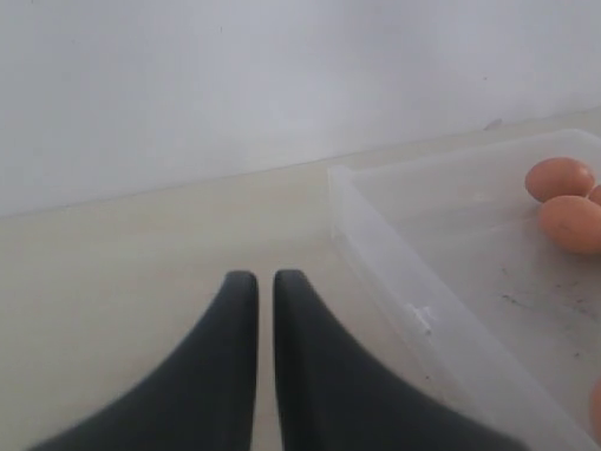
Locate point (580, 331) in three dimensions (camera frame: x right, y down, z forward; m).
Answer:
(0.187, 0.070, 0.414)

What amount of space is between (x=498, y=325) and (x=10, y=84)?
0.48 metres

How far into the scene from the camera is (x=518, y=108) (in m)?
0.70

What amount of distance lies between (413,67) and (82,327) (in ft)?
1.40

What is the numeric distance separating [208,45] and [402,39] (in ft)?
0.68

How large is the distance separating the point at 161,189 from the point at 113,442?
602mm

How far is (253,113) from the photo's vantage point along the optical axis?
0.62m

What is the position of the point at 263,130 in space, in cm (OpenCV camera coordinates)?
(-4.0, -10.4, 63.1)

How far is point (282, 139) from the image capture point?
25.33 inches

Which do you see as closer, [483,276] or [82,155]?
[483,276]

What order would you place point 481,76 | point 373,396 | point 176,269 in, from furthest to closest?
point 481,76
point 176,269
point 373,396

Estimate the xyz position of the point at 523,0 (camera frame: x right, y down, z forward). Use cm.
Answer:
(23.6, -23.9, 62.0)

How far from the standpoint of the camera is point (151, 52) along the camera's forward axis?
553 mm

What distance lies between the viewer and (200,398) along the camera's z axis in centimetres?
7.0

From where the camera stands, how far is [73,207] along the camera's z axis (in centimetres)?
62.7

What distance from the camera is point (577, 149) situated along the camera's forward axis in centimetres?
53.4

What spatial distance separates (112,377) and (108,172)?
0.27m

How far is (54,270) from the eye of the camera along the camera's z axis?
525 mm

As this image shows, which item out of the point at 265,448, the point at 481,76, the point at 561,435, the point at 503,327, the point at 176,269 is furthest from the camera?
the point at 481,76

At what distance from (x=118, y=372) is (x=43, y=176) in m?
0.28

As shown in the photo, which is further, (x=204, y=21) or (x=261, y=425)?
(x=204, y=21)

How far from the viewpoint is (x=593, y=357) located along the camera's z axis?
394 millimetres

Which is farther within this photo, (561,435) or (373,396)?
(561,435)
